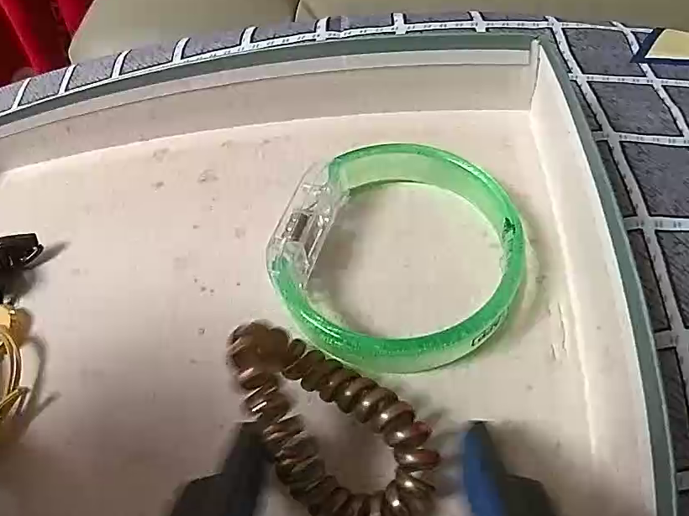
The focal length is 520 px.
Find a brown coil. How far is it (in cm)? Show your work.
Pixel: (264, 353)
Edges: (286, 489), (363, 376)
Size in the image = √((363 - 286)² + (489 - 376)²) = 137 px
Real size ≈ 3.5 cm
Distance = focal length × real size / size in the image = 520 × 3.5 / 137 = 13.3 cm
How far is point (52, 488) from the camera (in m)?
0.13
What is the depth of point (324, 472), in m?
0.13
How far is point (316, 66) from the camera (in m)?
0.17
